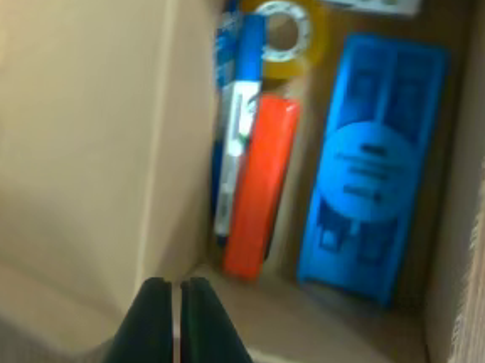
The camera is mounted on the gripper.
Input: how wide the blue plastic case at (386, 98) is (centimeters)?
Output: 4.9 centimeters
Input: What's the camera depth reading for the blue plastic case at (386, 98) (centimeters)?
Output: 29.0 centimeters
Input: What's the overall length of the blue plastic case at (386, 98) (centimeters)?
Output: 14.1 centimeters
